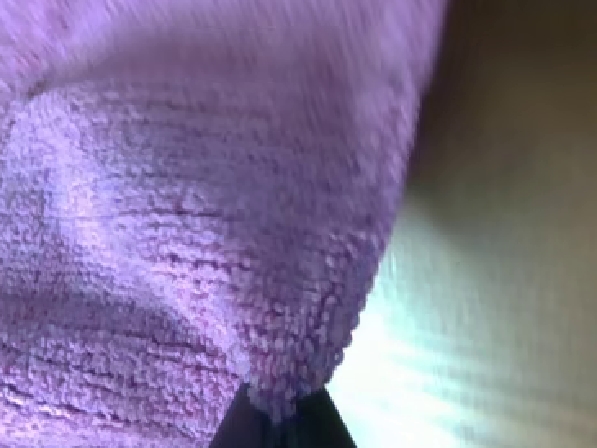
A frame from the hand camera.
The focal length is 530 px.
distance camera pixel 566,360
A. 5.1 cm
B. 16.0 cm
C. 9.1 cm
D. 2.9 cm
B.
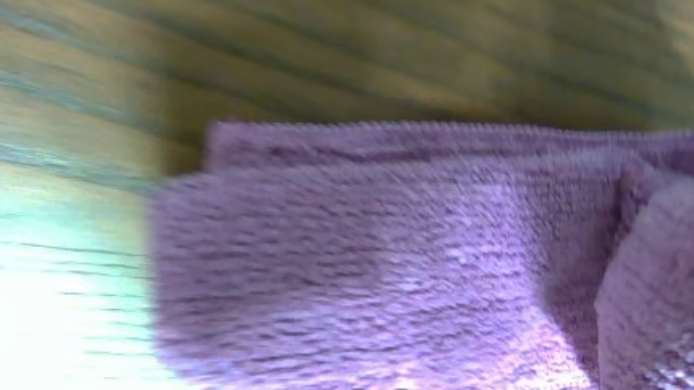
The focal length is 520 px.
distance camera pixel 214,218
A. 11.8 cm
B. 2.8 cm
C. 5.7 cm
A.
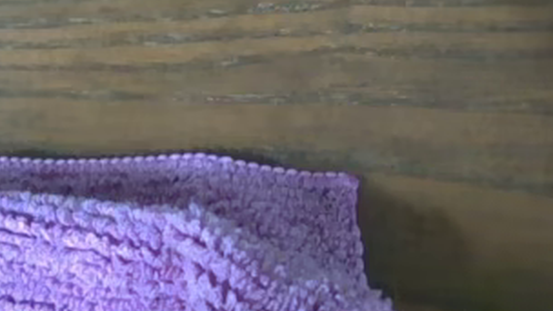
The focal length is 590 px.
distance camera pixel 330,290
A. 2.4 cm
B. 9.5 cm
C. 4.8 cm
B.
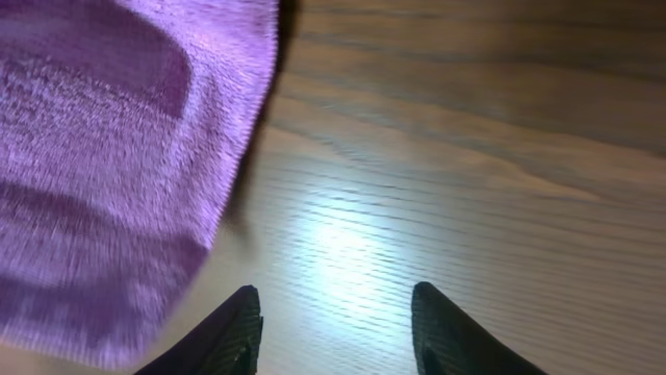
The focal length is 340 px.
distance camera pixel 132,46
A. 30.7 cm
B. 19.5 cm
B.
